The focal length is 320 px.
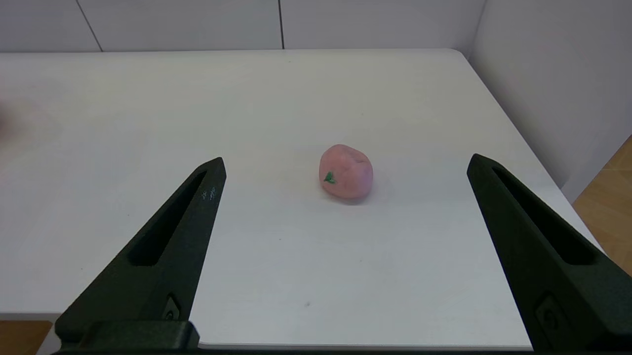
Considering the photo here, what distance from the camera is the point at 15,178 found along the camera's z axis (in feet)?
1.237

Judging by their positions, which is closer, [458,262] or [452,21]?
[458,262]

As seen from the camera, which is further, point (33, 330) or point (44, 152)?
point (44, 152)

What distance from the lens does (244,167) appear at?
0.381 m

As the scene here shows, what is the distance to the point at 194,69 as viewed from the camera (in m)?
0.597

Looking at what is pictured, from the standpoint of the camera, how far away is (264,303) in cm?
25.6

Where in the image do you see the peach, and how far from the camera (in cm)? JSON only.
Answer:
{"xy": [346, 172], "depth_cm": 31.5}

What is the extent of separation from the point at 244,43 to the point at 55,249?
49.8 cm

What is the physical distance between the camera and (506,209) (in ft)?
0.312

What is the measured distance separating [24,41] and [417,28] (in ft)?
2.623

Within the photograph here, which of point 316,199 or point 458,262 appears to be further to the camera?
point 316,199

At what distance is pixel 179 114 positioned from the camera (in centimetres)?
47.5

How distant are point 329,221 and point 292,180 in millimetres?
73

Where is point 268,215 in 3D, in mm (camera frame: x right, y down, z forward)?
(-48, 36, 325)

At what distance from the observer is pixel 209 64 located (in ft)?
2.003

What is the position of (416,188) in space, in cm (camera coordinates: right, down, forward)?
(11.0, 0.9, 34.9)

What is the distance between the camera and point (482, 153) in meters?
0.391

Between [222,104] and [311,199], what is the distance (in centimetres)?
25.0
